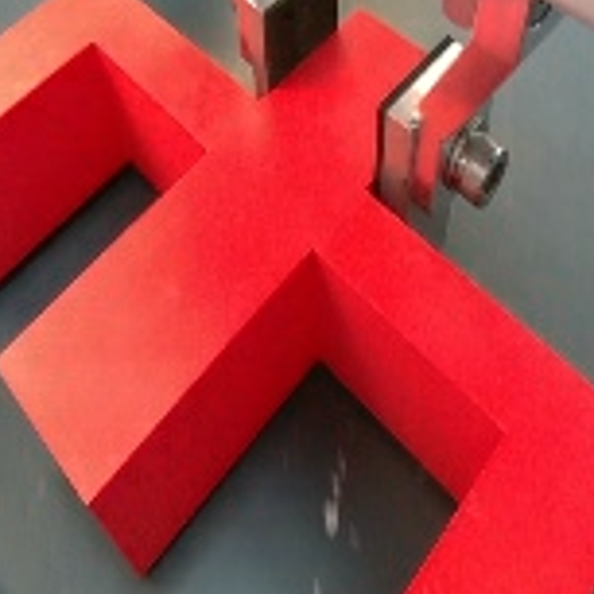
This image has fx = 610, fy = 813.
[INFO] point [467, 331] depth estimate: 11.5cm
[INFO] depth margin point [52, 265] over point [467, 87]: 5.1cm
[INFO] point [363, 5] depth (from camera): 19.8cm
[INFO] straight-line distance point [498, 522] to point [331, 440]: 4.3cm
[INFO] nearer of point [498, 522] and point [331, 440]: Point [498, 522]
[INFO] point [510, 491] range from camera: 10.0cm
